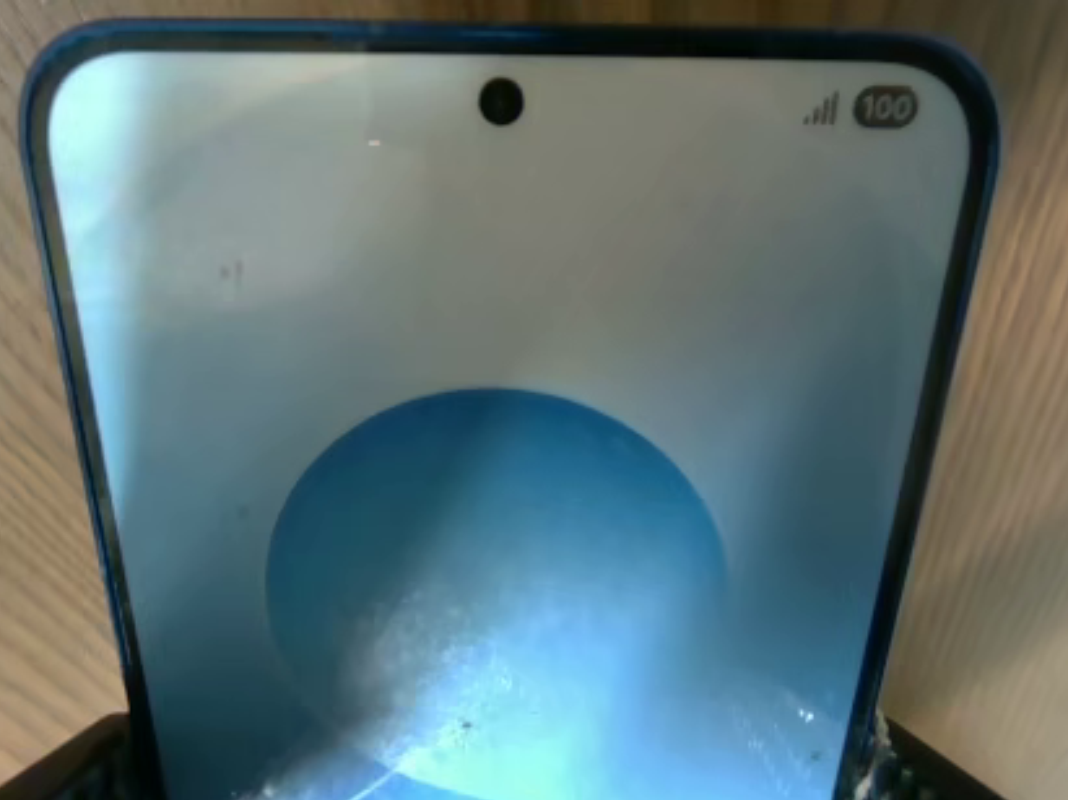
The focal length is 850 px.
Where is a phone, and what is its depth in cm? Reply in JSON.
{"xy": [508, 287], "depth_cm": 6.9}
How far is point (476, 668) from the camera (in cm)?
8.3
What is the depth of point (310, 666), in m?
0.083
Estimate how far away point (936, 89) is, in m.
0.062
